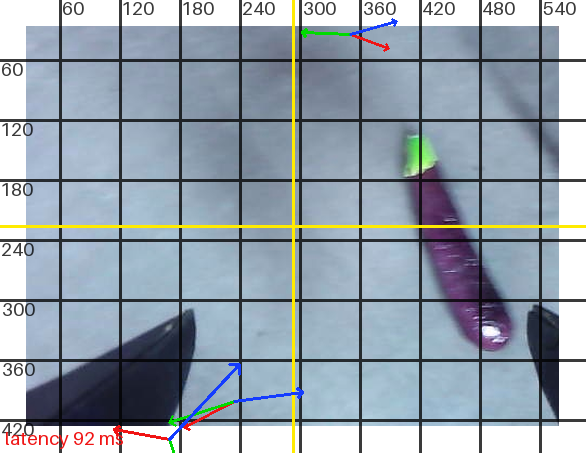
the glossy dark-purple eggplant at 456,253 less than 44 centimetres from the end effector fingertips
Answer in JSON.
{"result": true}
